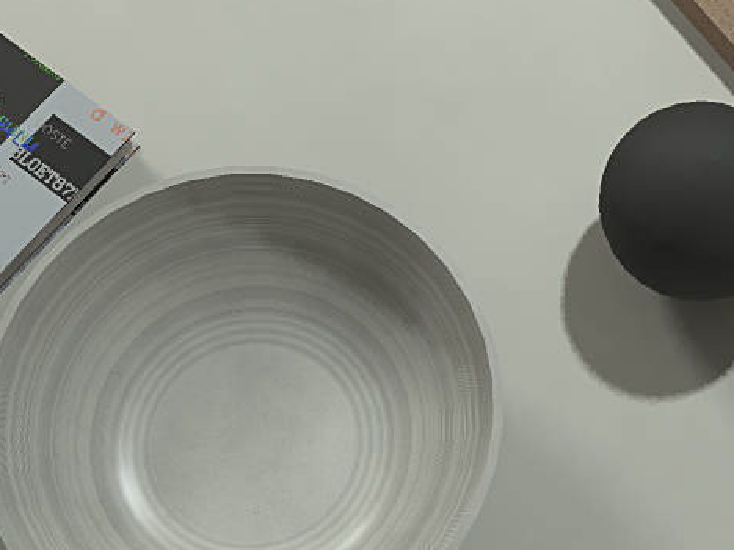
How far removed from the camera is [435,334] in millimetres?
558

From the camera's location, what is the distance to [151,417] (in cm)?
57.3

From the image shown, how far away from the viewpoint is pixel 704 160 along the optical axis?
532 mm

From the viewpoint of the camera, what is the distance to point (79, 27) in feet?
2.089

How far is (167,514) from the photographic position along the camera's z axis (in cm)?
56.0

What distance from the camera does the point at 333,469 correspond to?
56.4 cm

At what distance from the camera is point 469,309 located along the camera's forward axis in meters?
0.541
